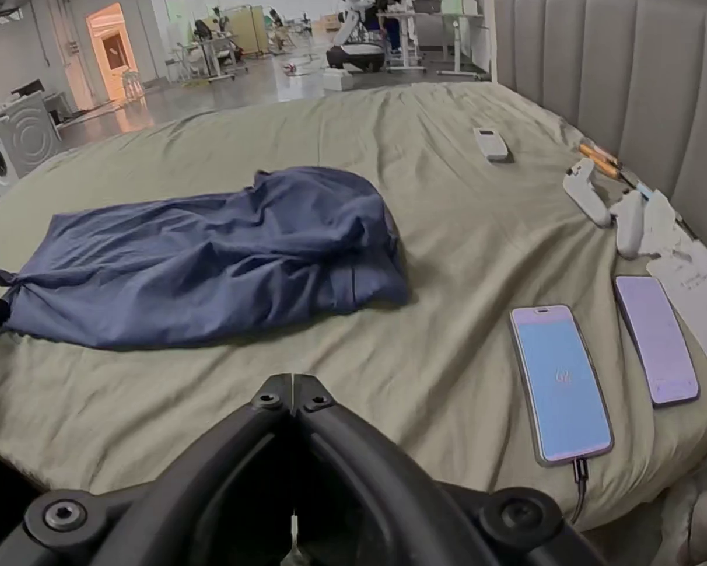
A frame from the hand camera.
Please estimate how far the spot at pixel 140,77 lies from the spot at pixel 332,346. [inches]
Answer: 305.1 in
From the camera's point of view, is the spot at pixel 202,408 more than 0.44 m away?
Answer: no
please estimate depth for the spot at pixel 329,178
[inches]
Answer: 18.1 in
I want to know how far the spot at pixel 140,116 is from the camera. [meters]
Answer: 3.509 m
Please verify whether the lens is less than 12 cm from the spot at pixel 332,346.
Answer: no
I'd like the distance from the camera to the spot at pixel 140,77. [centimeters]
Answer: 501.3 cm
